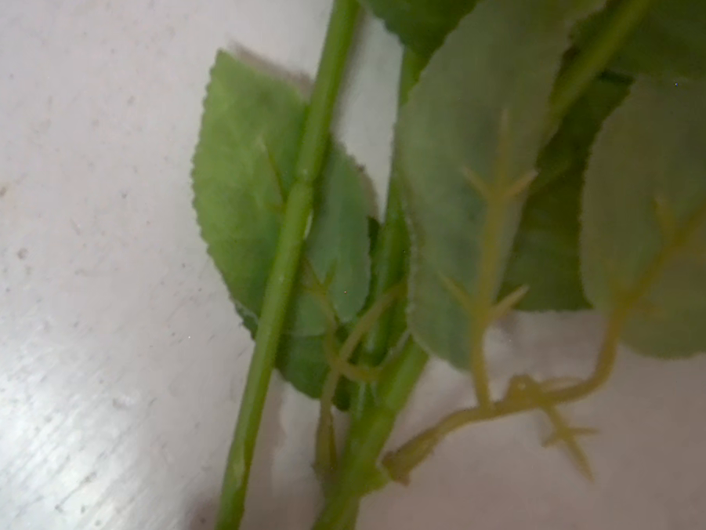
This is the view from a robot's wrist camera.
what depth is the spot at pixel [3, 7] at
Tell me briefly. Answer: I'd estimate 92 millimetres.
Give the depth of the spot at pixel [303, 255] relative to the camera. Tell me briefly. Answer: Looks like 96 millimetres.
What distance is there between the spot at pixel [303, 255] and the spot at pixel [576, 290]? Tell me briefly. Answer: Straight line: 45 millimetres.
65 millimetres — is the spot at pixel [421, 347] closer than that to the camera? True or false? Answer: False
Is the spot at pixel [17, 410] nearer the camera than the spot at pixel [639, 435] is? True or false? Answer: True
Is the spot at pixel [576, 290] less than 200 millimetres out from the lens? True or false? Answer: True
